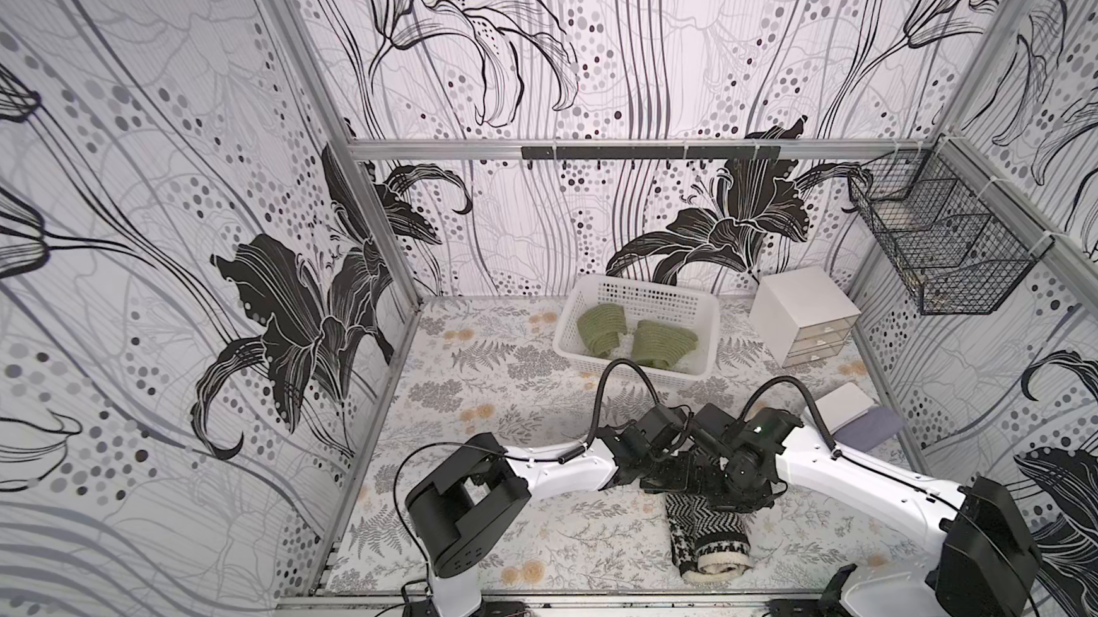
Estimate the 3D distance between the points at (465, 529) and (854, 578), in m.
0.542
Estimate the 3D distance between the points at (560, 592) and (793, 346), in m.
0.694
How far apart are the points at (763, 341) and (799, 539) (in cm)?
47.0
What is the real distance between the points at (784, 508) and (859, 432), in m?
0.241
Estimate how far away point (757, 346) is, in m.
1.134
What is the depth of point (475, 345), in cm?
113.9
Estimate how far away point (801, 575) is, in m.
0.800
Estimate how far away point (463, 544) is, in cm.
45.7
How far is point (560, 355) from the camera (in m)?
0.991
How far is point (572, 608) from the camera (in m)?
0.776
